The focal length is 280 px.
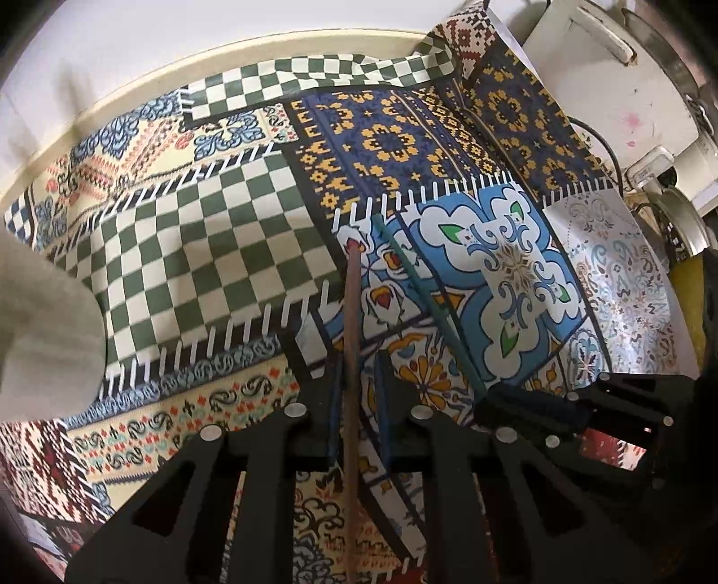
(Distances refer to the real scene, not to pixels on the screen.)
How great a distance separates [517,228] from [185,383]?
22.9 centimetres

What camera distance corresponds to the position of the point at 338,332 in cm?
12.7

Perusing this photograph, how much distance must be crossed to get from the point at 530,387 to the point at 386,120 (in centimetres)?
21.4

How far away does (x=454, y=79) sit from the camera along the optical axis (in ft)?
0.62

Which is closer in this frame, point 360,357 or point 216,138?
point 360,357

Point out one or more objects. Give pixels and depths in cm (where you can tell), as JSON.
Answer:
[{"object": "brown chopstick", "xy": [352, 324], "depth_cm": 12.6}, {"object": "white appliance", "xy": [601, 76]}, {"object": "teal chopstick", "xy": [426, 301], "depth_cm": 14.1}]

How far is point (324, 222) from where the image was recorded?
14.4 centimetres

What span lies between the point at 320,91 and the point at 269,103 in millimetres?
41

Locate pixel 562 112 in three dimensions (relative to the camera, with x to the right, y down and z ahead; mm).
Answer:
(130, -114, 113)

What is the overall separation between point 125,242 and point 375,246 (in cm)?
14.8

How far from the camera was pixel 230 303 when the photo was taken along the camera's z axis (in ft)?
0.40

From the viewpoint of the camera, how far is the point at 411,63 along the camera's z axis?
0.19 meters

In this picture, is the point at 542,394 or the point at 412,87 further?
the point at 412,87

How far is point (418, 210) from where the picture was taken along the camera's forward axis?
15.9cm

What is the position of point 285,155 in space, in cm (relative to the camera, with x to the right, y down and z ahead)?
(-4.6, -8.4, 15.4)

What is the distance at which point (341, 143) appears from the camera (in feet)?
0.54

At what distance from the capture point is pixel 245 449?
65 mm

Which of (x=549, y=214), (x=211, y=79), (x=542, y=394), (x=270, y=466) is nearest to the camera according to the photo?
(x=270, y=466)
